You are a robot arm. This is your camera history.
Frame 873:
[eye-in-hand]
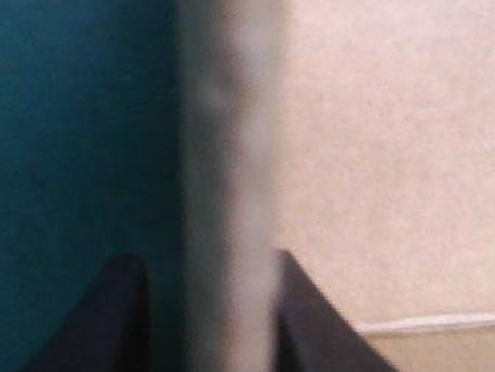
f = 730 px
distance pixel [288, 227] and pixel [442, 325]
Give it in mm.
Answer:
About 43 mm, straight-line.
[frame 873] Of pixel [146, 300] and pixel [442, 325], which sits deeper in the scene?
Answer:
Pixel [442, 325] is the farther one.
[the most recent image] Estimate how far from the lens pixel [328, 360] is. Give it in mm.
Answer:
It's about 86 mm away.
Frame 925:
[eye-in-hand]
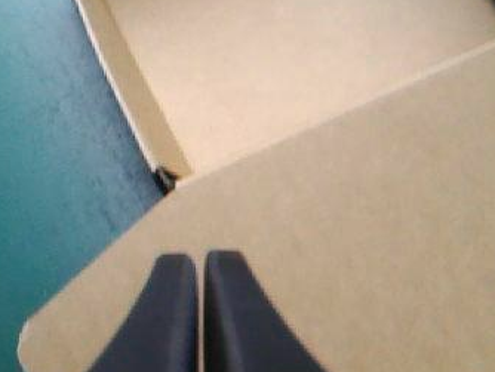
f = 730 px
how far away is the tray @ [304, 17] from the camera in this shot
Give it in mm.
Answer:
About 477 mm from the camera.
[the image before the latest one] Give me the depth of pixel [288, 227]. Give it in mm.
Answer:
Looks like 167 mm.
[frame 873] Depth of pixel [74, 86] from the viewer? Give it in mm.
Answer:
158 mm or so.
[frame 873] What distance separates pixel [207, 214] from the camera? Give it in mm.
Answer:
I'd say 165 mm.
